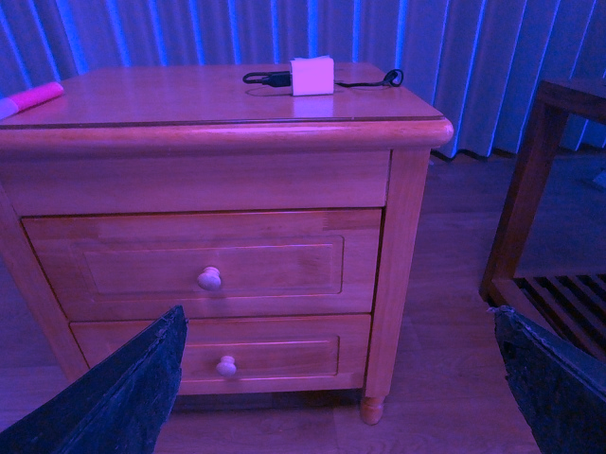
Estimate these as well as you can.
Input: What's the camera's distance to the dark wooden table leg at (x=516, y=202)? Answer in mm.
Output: 735
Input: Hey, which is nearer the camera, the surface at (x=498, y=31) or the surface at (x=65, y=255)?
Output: surface at (x=65, y=255)
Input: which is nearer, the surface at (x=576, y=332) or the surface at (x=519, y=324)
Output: surface at (x=519, y=324)
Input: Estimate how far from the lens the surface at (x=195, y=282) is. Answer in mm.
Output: 430
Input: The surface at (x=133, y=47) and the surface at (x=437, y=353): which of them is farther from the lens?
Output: surface at (x=133, y=47)
